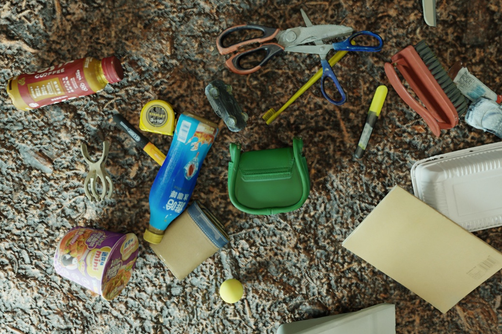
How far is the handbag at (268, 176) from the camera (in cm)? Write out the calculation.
Edges: (227, 176), (309, 176)
True size parallel to the image plane: about 13.1 cm
Size in the image = 309 - 227 = 82 px
Focal length: about 440 px
Depth = focal length * true size / size in the image = 440 * 13.1 / 82 = 70.3 cm
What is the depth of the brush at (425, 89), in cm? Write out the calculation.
Edges: (400, 50), (454, 126)
True size parallel to the image plane: about 14.5 cm
Size in the image = sqrt((454 - 400)^2 + (126 - 50)^2) = 93 px
Depth = focal length * true size / size in the image = 440 * 14.5 / 93 = 68.6 cm
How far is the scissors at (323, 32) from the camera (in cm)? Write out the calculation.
Edges: (277, 38), (382, 45)
True size parallel to the image plane: about 16.5 cm
Size in the image = sqrt((382 - 277)^2 + (45 - 38)^2) = 105 px
Depth = focal length * true size / size in the image = 440 * 16.5 / 105 = 69.1 cm
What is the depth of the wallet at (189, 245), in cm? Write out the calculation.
Edges: (164, 263), (217, 218)
True size parallel to the image plane: about 11.7 cm
Size in the image = sqrt((217 - 164)^2 + (263 - 218)^2) = 70 px
Depth = focal length * true size / size in the image = 440 * 11.7 / 70 = 73.5 cm
